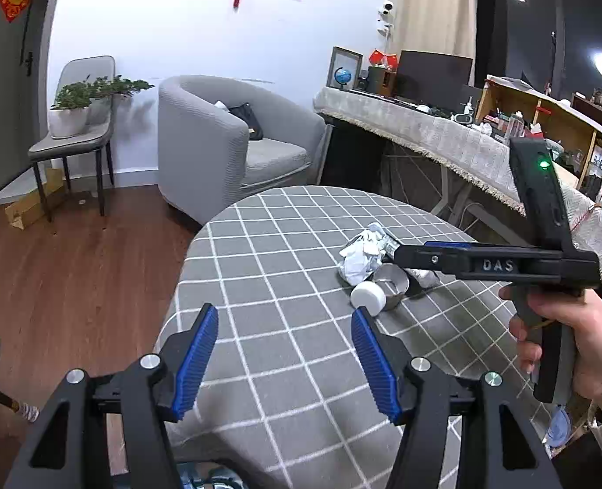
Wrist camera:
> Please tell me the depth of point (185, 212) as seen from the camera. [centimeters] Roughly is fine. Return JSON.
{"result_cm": 103}
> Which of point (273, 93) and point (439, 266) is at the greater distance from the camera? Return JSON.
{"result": "point (273, 93)"}
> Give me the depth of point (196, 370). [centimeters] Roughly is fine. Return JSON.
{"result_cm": 8}
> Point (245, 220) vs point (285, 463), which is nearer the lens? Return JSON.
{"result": "point (285, 463)"}
